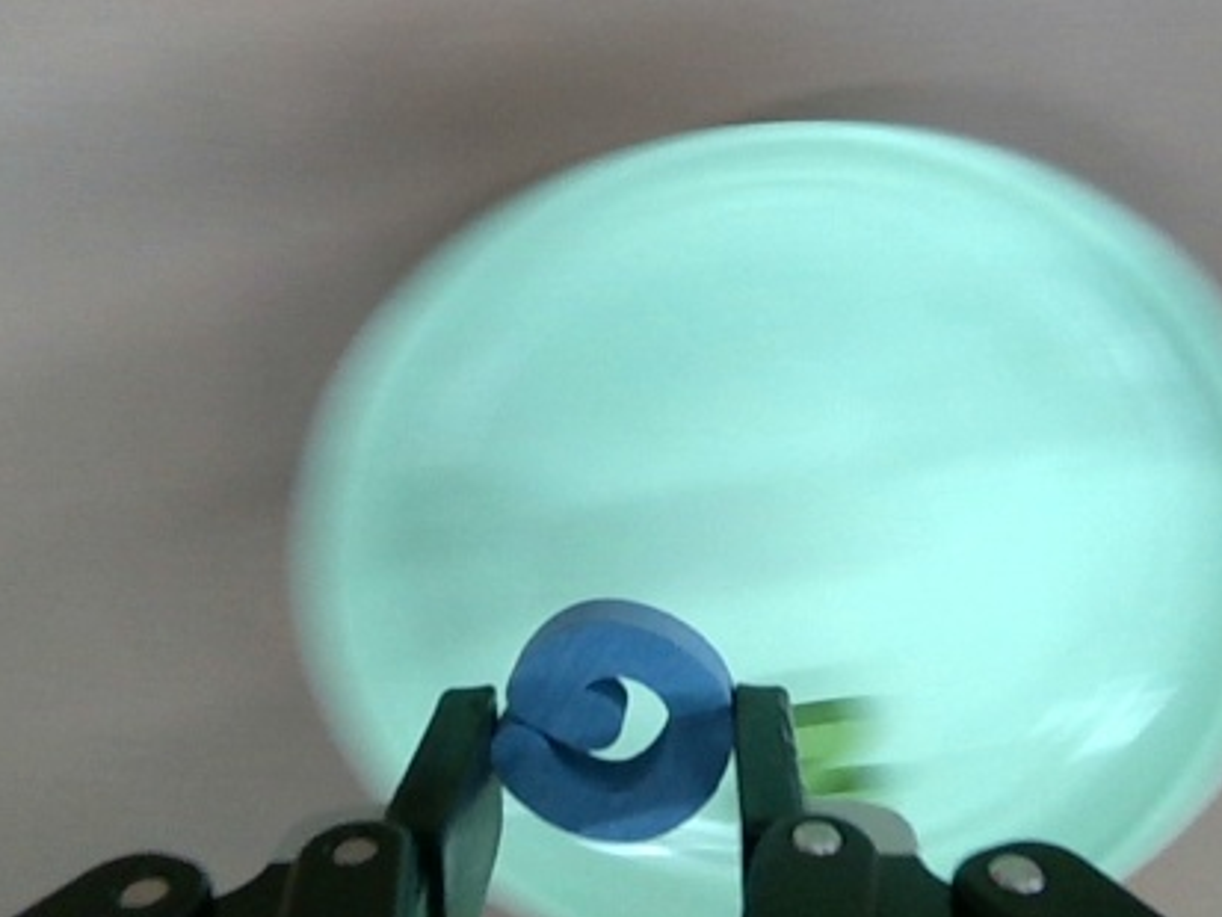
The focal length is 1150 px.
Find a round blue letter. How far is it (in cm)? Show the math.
Pixel: (613, 720)
Endpoints: (588, 837), (649, 608)
Span in the image = sqrt((649 - 588)**2 + (837 - 608)**2) = 237 px
Actual span ~ 3.1 cm
Distance = focal length * actual span / span in the image = 1150 * 3.1 / 237 = 15.0 cm
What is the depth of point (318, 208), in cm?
23.7
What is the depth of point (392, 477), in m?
0.236
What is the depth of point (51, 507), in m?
0.260
